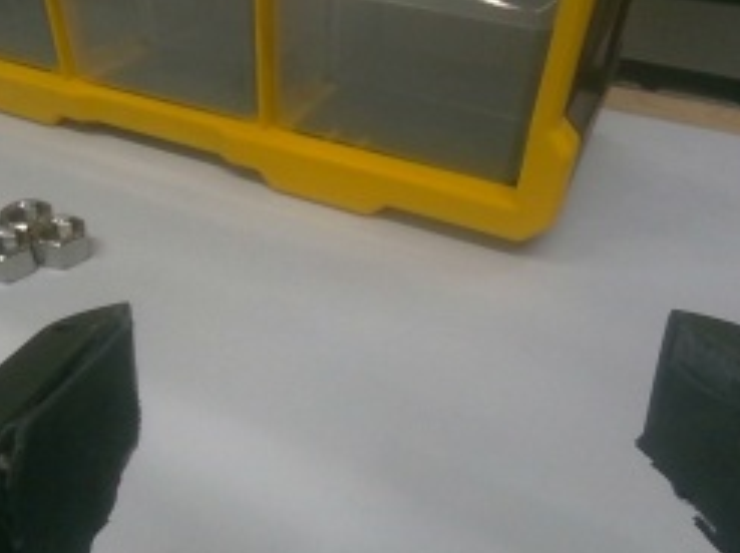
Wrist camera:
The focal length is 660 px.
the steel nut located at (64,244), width The real width of the steel nut located at (64,244) is roughly 2.0 centimetres.
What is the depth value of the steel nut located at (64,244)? The steel nut located at (64,244) has a depth from the camera of 25.7 centimetres.
